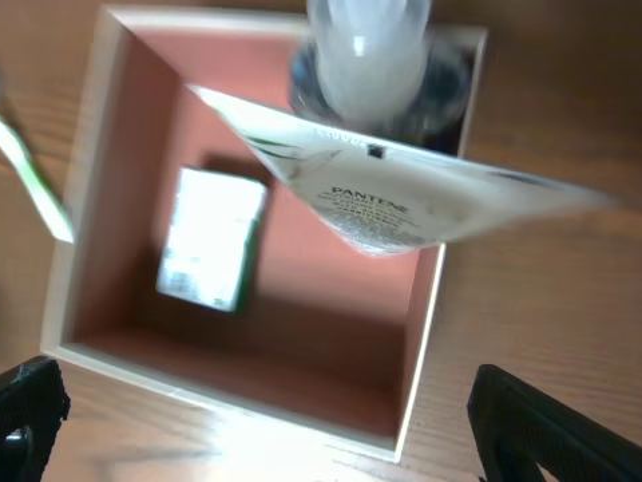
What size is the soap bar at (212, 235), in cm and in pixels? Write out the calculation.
Actual span ≈ 8.6 cm
Endpoints: (198, 302), (226, 174)
Span in pixels = √((226 − 198)² + (302 − 174)²) = 131 px
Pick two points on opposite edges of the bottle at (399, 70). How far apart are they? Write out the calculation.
Actual span ≈ 7.6 cm
Endpoints: (292, 66), (468, 74)
Span in pixels = √((468 − 292)² + (74 − 66)²) = 176 px
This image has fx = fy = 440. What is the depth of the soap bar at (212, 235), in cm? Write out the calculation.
Depth = focal length × actual span ÷ span in pixels = 440 × 8.6 ÷ 131 = 28.9 cm
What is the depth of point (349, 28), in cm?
12.9
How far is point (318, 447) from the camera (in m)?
0.289
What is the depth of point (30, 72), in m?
0.359
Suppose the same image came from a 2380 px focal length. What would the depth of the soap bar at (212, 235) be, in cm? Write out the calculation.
Depth = focal length × actual span ÷ span in pixels = 2380 × 8.6 ÷ 131 = 156.2 cm
